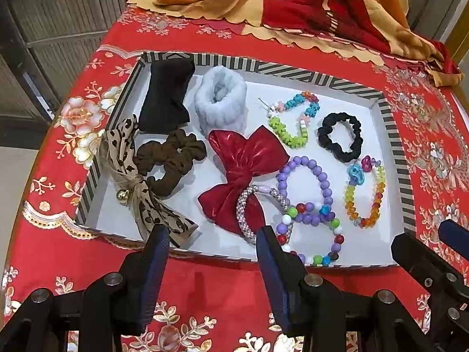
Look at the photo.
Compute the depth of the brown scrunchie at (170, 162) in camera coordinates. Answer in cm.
~23.4 centimeters
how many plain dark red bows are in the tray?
just one
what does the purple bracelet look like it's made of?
beads
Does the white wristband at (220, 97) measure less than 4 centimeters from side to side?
no
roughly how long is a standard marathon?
a marathon is about 42.2 kilometres long.
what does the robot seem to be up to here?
sorting or picking up hair accessories and bracelets
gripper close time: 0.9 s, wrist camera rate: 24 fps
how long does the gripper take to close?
0.9 s
